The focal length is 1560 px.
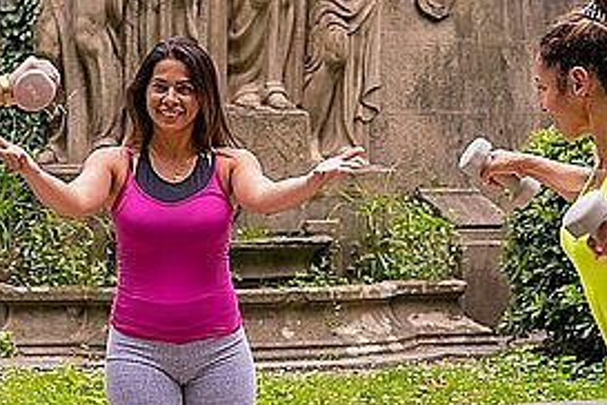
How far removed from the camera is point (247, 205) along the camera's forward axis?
446cm

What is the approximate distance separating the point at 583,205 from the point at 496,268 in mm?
9390

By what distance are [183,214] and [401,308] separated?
266 inches

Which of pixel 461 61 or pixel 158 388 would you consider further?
pixel 461 61

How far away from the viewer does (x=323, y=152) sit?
39.1ft

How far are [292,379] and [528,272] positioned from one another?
1576 millimetres

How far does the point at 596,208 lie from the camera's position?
2.56 meters

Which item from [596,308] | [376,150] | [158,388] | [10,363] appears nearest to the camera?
[596,308]

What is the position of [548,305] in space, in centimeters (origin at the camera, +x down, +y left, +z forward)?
(61, -144, 940)

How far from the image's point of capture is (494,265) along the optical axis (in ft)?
39.0

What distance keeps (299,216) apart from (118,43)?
5.90 feet

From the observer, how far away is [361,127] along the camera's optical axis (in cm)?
1224

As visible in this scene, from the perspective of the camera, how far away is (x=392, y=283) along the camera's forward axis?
10817 mm

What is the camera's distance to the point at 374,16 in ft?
39.6

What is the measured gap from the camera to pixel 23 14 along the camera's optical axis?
1198cm

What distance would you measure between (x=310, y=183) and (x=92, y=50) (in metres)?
6.96

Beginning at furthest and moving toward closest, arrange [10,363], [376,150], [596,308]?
[376,150]
[10,363]
[596,308]

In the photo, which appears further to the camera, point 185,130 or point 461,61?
point 461,61

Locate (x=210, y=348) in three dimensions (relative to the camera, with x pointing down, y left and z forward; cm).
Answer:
(41, 26, 440)

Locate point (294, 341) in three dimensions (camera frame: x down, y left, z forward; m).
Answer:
(0.91, 0.06, 10.22)

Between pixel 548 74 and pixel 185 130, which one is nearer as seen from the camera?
pixel 548 74

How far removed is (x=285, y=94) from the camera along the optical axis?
37.9 feet

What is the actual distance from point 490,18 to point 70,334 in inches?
206
